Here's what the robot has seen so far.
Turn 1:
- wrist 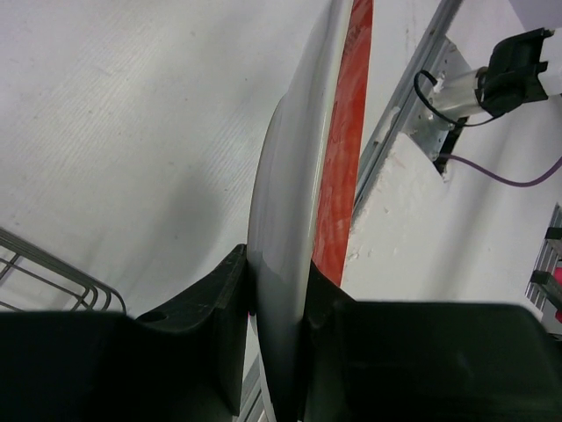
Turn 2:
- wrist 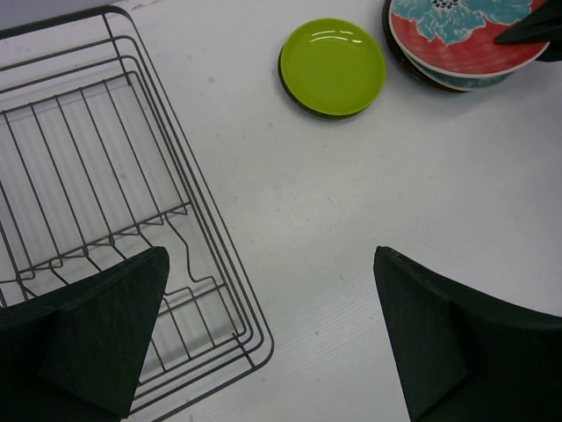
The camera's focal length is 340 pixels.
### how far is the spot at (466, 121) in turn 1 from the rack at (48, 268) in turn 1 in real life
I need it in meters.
0.652 metres.

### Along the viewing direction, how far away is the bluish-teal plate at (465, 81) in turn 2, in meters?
0.466 metres.

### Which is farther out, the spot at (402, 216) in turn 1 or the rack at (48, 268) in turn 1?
The spot at (402, 216) in turn 1.

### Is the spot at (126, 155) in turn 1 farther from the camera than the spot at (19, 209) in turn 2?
Nope.

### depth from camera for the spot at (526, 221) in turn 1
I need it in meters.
0.726 metres.

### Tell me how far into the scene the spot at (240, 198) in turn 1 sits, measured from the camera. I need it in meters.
0.400 metres.

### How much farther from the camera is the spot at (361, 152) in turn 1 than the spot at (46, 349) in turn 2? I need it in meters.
0.416 metres.

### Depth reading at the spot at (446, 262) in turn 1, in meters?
0.590 metres.

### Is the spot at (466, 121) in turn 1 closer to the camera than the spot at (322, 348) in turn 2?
Nope.

